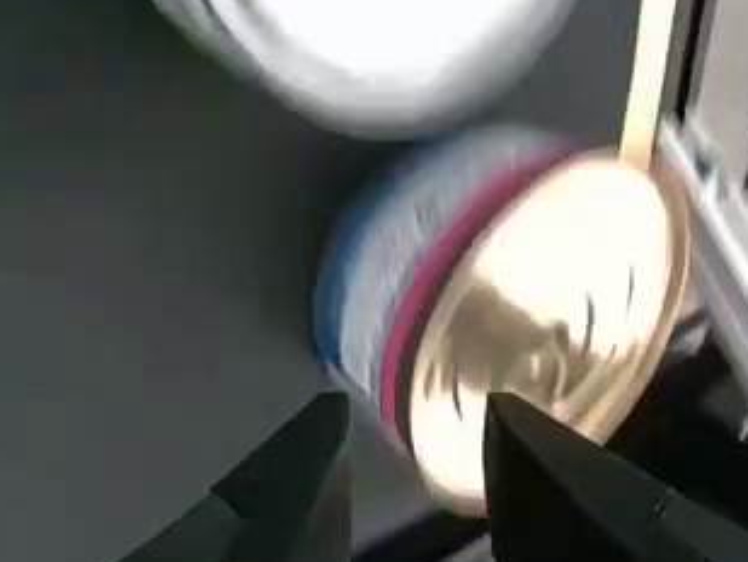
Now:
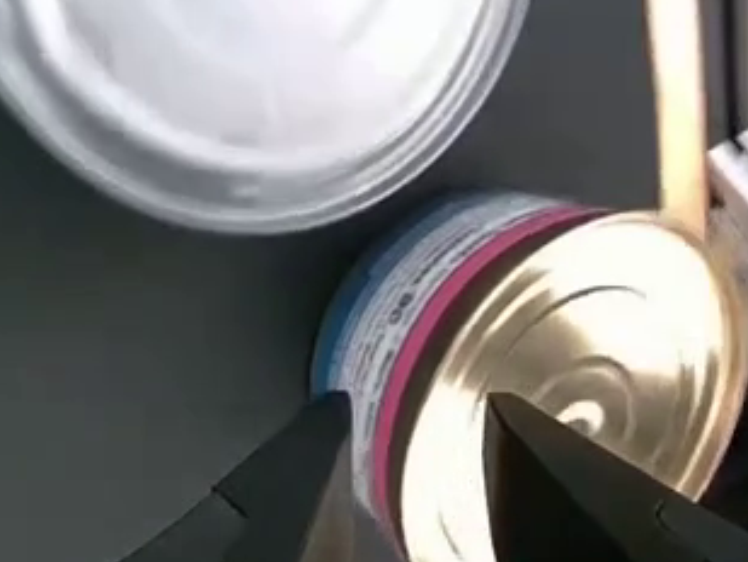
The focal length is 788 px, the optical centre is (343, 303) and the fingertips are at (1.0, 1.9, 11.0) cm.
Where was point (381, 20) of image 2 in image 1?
out of view
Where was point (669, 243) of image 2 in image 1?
[644, 191]
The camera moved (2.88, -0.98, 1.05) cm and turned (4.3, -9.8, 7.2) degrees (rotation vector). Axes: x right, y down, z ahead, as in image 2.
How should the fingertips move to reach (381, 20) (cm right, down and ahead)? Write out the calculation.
Match in image 1: out of view, so can't triangulate
Depth by eye ≈ 10.6 cm
Right of the camera = (x − centre x) × depth / focal length = (381 − 343) × 10.6 / 788 = 0.5 cm
Down from the camera = (y − centre y) × depth / focal length = (20 − 303) × 10.6 / 788 = -3.8 cm
Offset = (right, down, depth) − fingertips = (0.5, -3.8, 10.6) − (1.0, 1.9, 11.0) = (-0.5, -5.7, -0.4) cm
Between the fingers? no
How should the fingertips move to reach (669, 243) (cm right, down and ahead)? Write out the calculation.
Match in image 1: (644, 191)
Lens distortion: small
With the camera's turn undone = (644, 191) rotated by (-4.3, 9.8, -7.2) degrees = (792, 196)
Parallax in x = 792 − 669 = 123 px
Pixels from centre = 792 − 343 = 449 px
Depth = (focal length × move right − pixels from centre × move ahead) / parallax = (788 × 2.88 − 449 × 1.05) / 123 = (2269.44 − 471.45) / 123 = 1797.99 / 123 = 14.6 cm
Right of the camera = (x − centre x) × depth / focal length = (669 − 343) × 14.6 / 788 = 6.0 cm
Down from the camera = (y − centre y) × depth / focal length = (243 − 303) × 14.6 / 788 = -1.1 cm
Offset = (right, down, depth) − fingertips = (6.0, -1.1, 14.6) − (1.0, 1.9, 11.0) = (5.0, -3.0, 3.6) cm
Between the fingers? no
